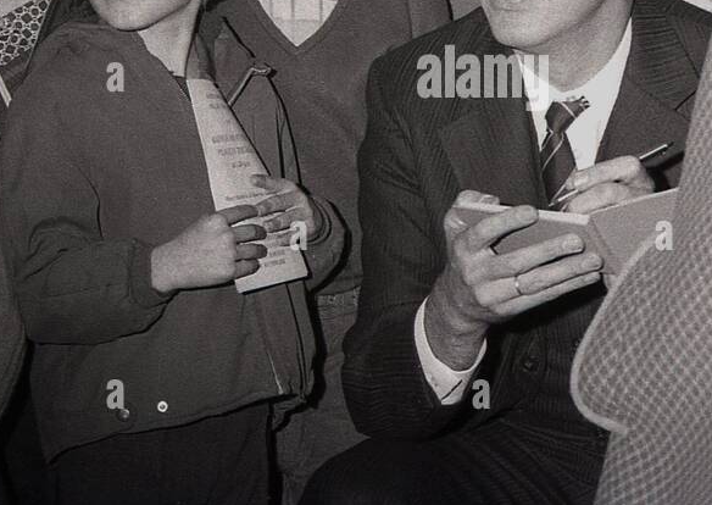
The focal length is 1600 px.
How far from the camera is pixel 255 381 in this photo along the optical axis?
2434mm

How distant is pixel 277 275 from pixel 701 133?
3.12 ft

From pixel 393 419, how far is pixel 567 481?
0.26 m

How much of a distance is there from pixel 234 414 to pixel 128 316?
23 centimetres

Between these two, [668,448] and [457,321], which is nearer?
[668,448]

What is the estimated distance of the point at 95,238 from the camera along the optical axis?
242 cm

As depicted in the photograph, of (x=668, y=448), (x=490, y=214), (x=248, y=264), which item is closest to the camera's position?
(x=668, y=448)

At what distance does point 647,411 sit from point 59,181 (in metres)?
1.09

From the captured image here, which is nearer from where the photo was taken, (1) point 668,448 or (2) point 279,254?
(1) point 668,448

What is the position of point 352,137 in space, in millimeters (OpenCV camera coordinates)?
(-5, -179, 2498)

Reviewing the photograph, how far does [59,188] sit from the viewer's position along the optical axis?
2.42 m

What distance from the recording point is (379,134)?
7.72ft

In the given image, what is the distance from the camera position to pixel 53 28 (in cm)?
258

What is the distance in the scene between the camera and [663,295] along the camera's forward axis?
1.65m

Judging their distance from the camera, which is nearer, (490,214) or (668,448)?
(668,448)

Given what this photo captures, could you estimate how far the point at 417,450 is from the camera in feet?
7.48

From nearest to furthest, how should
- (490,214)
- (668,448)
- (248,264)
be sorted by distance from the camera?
(668,448)
(490,214)
(248,264)

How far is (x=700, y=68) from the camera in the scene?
7.38ft

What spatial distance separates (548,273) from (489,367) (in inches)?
13.0

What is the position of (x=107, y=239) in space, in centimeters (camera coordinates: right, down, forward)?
(-36, -2, 240)

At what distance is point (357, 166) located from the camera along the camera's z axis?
2434 millimetres

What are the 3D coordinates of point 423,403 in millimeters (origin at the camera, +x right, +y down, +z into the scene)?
(93, 206, 2218)

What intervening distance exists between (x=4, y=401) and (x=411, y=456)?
0.67 meters
